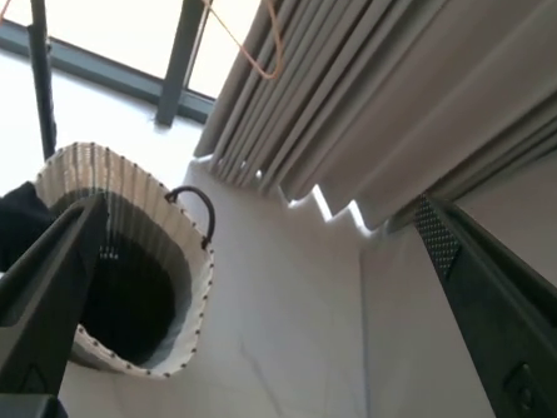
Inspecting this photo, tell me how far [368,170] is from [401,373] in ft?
2.095

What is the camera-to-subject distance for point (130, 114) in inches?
52.40

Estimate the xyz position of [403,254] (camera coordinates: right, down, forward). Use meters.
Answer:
(0.411, 0.153, 1.410)

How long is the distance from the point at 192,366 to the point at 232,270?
0.310 m

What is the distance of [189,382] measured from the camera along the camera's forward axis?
1129 mm

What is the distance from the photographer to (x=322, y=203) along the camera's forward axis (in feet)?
4.997

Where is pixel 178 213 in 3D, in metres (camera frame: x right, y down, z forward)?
(-0.224, 0.010, 0.881)

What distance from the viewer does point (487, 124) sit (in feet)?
3.654

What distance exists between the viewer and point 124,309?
105.3 centimetres

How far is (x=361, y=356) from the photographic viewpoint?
1.426 meters

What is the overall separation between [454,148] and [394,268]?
444 mm

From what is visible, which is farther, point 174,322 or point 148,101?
point 148,101

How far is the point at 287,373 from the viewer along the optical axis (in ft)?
4.148

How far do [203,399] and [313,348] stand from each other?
0.392m

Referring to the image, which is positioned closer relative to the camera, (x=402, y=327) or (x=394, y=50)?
(x=394, y=50)

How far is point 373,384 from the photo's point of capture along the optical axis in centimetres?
137.6

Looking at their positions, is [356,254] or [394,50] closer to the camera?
[394,50]

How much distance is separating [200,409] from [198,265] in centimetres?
49.0

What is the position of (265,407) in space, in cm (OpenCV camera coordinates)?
(-4.0, 59.4, 120.3)

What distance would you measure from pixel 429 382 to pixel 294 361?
38.9 cm

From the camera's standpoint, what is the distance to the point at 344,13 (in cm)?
91.3
